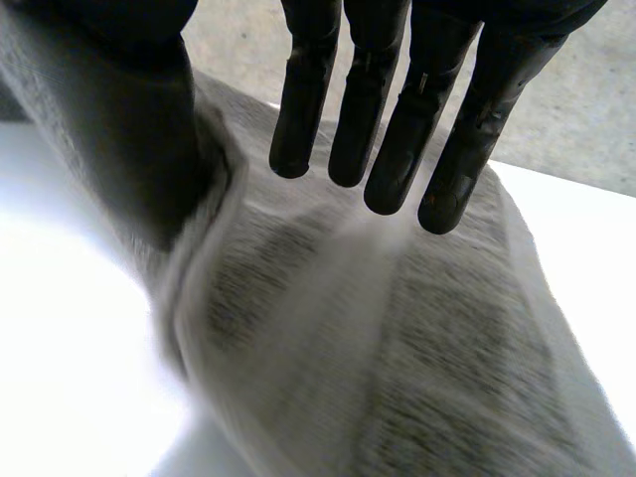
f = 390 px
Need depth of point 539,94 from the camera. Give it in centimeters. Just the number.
51.3
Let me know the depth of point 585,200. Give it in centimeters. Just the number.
42.7
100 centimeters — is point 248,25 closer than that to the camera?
yes
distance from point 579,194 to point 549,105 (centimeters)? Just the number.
13.8
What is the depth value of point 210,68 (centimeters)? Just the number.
72.0
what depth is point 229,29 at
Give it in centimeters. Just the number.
68.0
